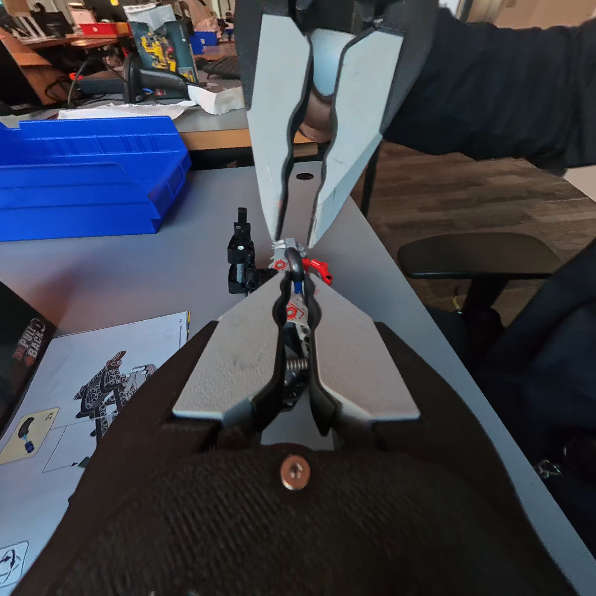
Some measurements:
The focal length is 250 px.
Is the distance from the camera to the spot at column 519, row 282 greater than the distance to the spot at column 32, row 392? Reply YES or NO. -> YES
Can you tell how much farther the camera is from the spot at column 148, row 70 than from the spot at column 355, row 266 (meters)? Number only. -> 0.300
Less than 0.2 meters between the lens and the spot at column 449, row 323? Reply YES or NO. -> NO
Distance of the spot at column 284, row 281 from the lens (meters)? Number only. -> 0.121
